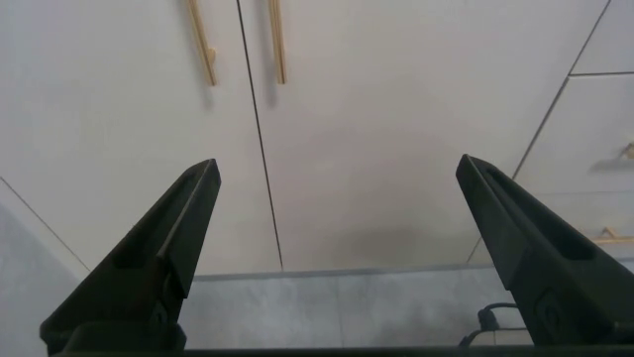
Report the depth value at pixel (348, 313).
roughly 75.5 cm
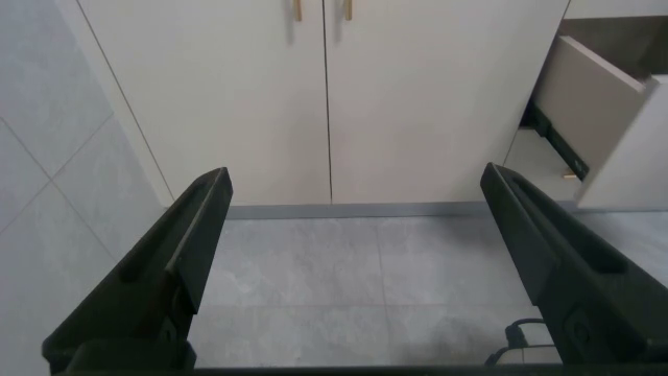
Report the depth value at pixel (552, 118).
roughly 63.9 cm
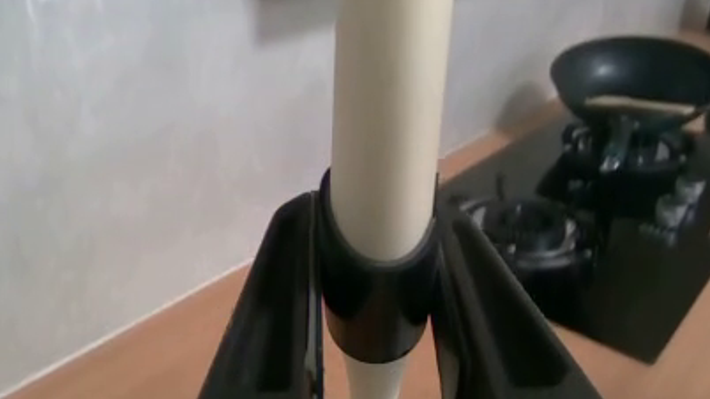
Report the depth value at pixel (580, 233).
roughly 74.3 cm
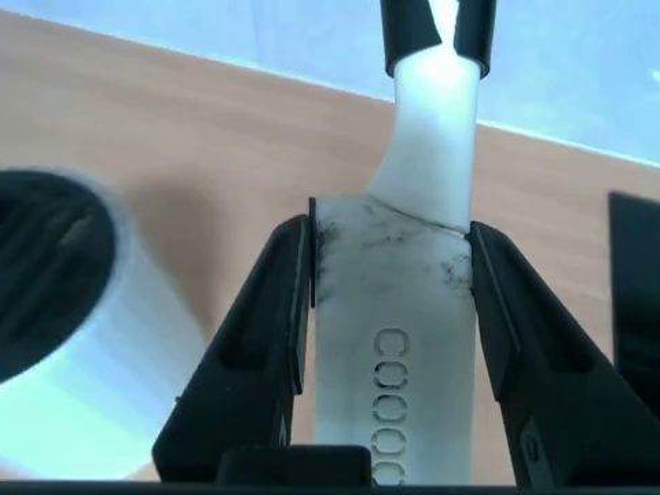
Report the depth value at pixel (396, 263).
roughly 12.5 cm
